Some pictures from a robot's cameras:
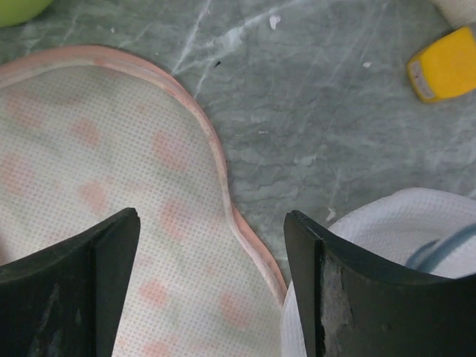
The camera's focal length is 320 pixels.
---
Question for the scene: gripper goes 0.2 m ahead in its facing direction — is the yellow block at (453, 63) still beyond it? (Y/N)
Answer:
N
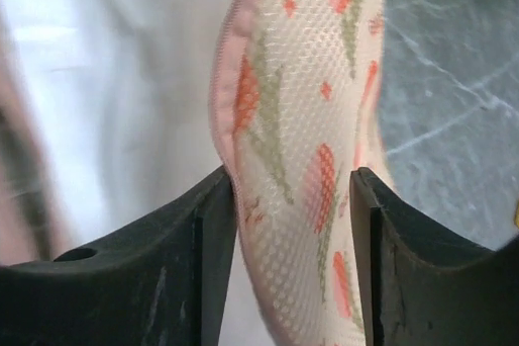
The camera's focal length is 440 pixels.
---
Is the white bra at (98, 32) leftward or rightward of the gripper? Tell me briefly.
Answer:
left
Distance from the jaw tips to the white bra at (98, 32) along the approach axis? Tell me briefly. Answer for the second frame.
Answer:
0.071 m forward.
